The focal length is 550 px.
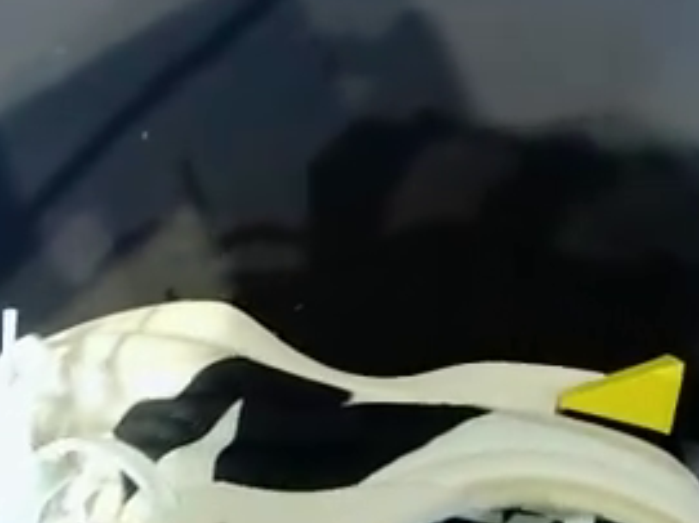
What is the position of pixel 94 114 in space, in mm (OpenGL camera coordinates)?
(-98, 64, -200)

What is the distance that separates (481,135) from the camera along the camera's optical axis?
18.6cm

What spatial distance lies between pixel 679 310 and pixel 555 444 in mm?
104

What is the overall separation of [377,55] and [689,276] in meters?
0.138

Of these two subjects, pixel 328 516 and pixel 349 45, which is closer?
pixel 328 516

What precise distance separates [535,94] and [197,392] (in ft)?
0.502

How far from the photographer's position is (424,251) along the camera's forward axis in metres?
0.188

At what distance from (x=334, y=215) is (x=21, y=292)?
136mm

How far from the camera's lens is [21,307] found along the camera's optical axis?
20.3 centimetres

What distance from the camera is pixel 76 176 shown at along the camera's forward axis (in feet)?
0.657

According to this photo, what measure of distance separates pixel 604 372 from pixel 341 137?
124mm

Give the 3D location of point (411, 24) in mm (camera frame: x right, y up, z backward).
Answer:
(26, 88, -187)

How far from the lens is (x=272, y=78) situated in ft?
0.632

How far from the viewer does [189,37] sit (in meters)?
0.195

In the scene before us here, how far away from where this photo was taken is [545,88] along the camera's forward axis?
183 mm

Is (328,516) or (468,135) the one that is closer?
(328,516)

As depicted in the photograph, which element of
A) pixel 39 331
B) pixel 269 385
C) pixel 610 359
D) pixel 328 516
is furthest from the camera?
pixel 39 331

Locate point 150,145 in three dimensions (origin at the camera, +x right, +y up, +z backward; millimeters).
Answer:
(-73, 47, -197)

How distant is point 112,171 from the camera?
199 mm

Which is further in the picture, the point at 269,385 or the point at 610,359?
the point at 610,359

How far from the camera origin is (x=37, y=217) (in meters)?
0.202

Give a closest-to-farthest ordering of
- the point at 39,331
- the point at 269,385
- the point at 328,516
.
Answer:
the point at 328,516
the point at 269,385
the point at 39,331
